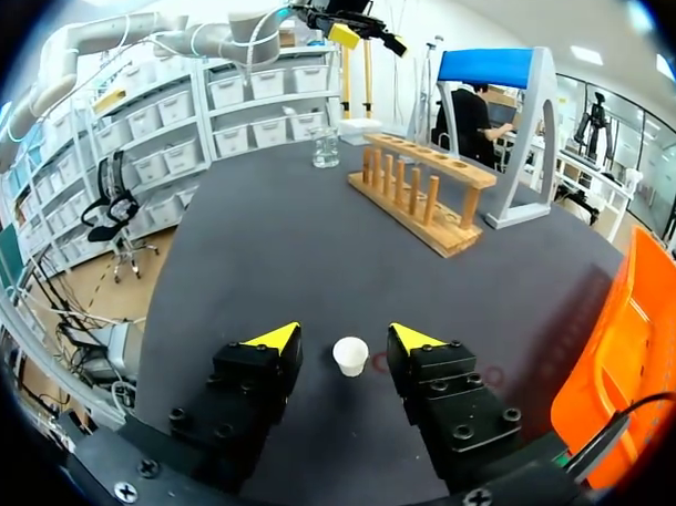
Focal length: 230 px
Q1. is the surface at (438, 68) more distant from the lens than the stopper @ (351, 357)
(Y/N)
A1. Y

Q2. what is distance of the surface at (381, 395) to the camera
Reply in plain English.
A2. The camera sees the surface at (381, 395) at a depth of 0.132 m.

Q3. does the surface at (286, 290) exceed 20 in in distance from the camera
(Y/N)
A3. N

